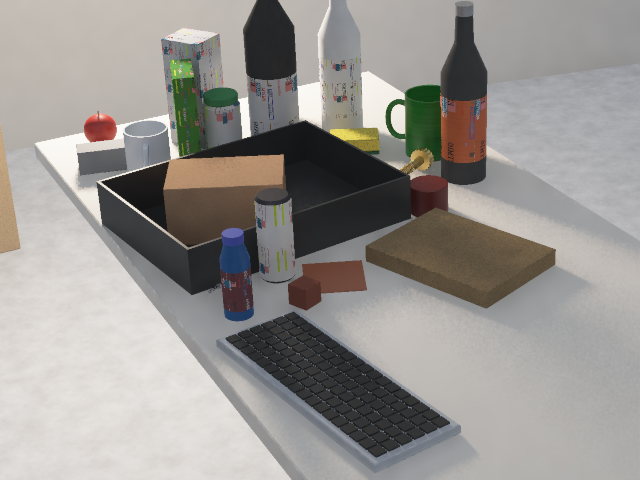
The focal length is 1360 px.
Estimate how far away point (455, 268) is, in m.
1.962
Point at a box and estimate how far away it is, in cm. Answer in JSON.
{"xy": [217, 194], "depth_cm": 207.9}
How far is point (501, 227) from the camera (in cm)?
213.1
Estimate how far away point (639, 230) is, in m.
3.912
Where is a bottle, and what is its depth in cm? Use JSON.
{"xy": [463, 105], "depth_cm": 221.1}
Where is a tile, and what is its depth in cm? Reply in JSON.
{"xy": [337, 276], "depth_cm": 200.8}
